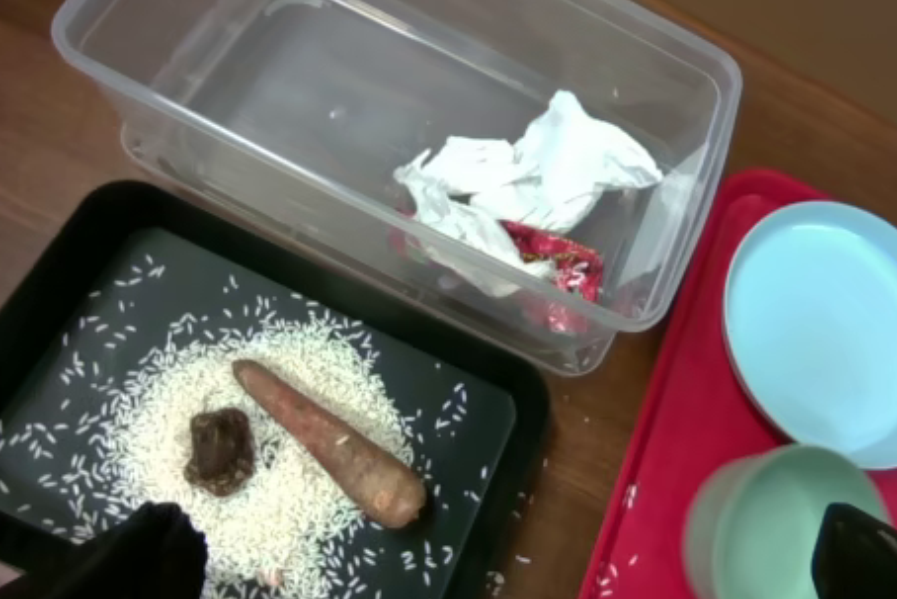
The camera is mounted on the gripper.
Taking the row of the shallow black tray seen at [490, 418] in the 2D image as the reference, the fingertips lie below it.
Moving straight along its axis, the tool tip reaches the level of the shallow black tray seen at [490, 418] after 9.4 inches.
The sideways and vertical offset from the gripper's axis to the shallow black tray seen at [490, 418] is 0.4 inches left and 5.9 inches down.
